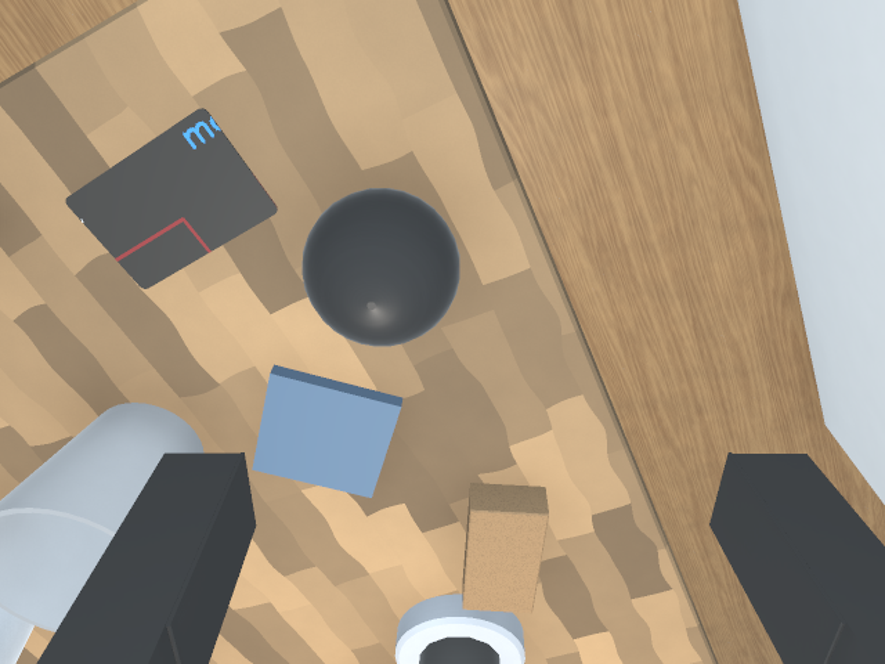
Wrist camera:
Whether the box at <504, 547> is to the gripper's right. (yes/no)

Yes

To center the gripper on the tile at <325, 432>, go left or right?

left

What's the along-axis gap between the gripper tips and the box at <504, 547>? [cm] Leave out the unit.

18.2

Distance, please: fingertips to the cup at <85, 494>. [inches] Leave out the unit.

9.4

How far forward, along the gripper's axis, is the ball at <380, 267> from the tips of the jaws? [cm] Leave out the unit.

13.1

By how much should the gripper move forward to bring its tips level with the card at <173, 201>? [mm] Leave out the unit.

198

